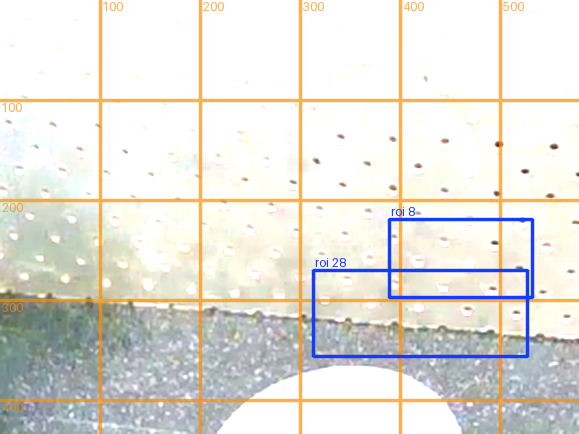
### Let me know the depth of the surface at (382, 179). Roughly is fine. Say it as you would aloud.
thirty-five centimetres

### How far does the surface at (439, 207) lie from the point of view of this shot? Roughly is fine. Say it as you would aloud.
thirty-four centimetres

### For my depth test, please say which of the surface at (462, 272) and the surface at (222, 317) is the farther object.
the surface at (222, 317)

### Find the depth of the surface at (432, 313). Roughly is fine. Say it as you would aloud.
thirty-seven centimetres

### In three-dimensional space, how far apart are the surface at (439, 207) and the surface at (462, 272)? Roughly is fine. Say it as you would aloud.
four centimetres

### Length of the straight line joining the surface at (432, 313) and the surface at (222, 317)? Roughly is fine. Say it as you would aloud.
twelve centimetres

